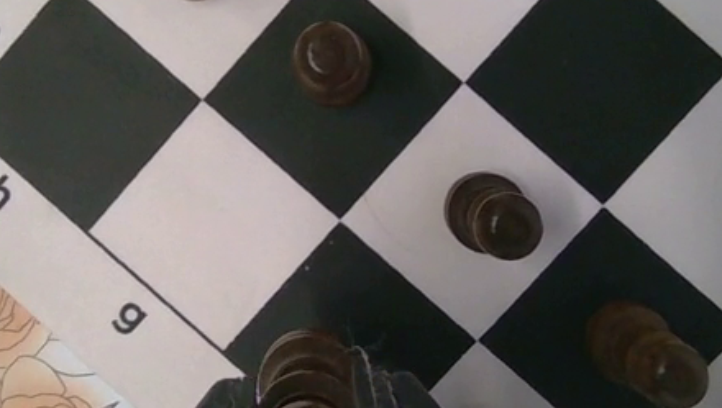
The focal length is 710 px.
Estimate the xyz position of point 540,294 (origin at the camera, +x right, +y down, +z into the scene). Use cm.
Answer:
(3.6, 1.8, 14.6)

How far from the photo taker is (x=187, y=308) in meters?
0.145

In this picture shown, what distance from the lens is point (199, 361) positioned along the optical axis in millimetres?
146

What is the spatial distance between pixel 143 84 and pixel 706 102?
11.2cm

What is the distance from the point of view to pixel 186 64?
140 mm

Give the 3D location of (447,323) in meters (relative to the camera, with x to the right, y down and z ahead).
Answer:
(0.017, 0.024, 0.147)

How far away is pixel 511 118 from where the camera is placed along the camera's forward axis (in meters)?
0.142

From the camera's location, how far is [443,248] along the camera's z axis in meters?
0.145

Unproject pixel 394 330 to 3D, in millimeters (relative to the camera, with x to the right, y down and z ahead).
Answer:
(6, 26, 147)

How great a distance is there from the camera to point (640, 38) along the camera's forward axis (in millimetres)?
141

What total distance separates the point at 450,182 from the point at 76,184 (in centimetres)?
7.7

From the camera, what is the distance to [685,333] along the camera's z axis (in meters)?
0.148

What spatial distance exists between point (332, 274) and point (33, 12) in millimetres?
82

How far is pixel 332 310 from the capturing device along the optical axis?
146 millimetres

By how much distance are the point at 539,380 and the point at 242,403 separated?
81 millimetres

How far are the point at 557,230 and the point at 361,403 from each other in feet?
0.227

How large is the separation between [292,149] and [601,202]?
0.063 meters

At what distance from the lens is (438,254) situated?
14.5 centimetres
